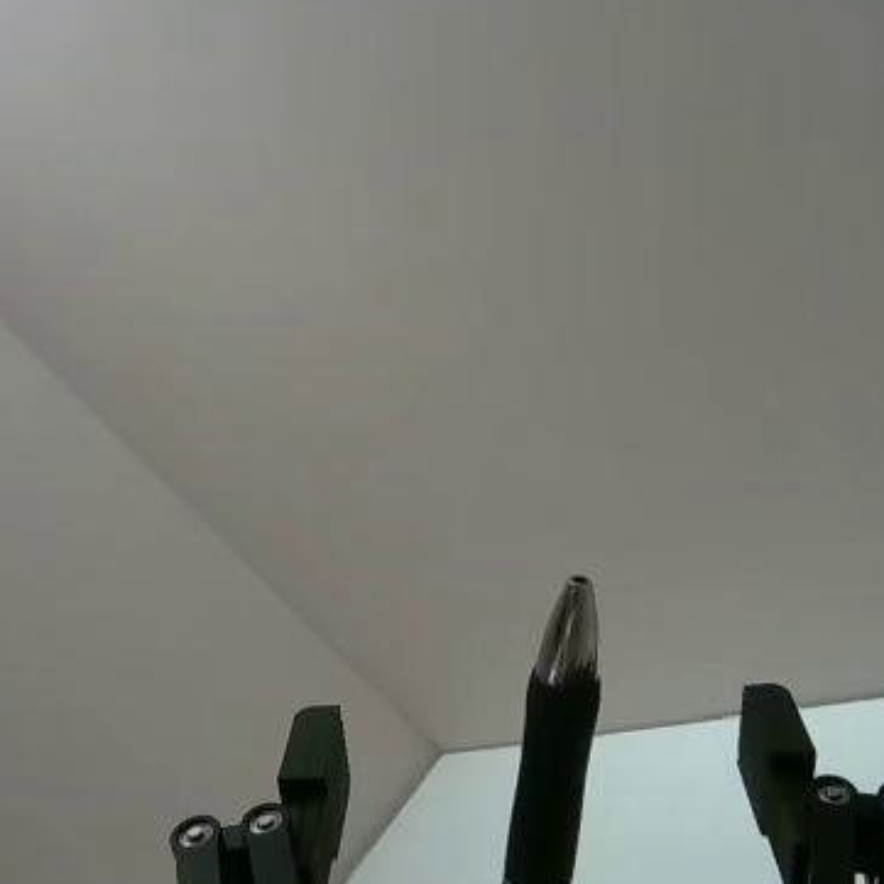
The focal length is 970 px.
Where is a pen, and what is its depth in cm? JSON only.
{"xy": [554, 775], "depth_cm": 15.2}
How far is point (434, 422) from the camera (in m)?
0.573
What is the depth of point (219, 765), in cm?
78.8
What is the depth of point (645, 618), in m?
0.591
